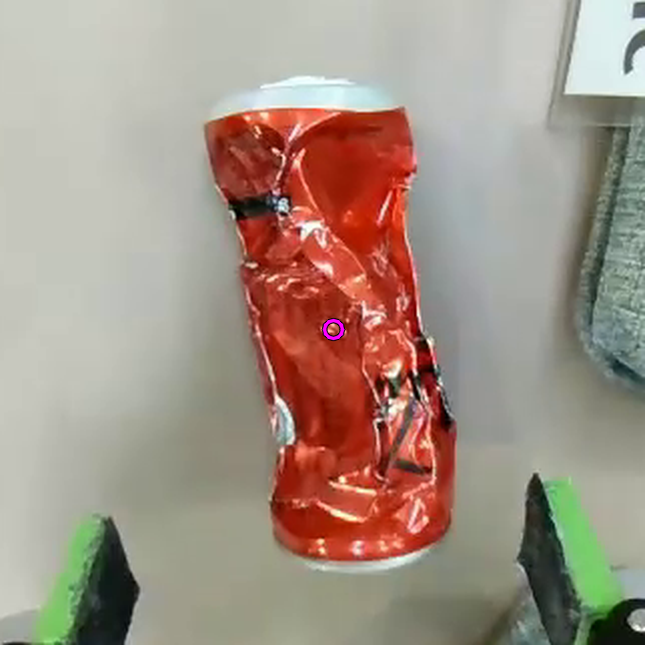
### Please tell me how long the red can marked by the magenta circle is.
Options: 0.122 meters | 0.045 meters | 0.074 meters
0.122 meters

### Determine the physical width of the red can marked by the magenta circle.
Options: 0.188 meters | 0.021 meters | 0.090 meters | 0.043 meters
0.043 meters

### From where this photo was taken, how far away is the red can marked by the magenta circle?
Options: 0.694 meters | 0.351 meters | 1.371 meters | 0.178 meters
0.178 meters

